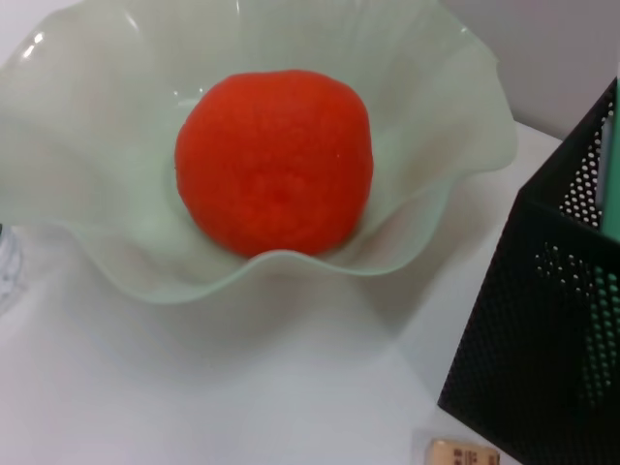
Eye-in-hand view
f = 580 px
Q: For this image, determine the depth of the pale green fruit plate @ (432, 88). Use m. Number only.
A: 0.283
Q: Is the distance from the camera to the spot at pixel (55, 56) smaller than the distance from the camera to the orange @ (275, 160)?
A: no
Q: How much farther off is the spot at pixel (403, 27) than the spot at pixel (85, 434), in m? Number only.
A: 0.089
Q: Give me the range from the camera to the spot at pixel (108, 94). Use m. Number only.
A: 0.287
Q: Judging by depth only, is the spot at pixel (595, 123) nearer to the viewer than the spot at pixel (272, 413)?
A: yes
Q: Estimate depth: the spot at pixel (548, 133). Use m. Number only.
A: 0.317
